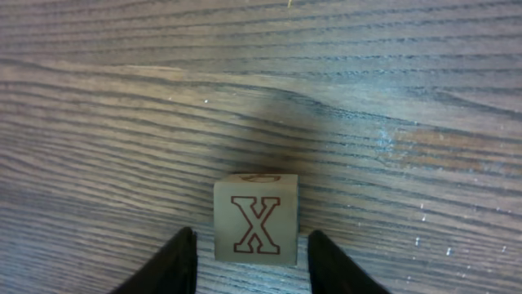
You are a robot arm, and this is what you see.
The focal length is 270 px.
fingertip aim correction toward the pale wooden cube (cm) = left: 0.1, then up: 1.7
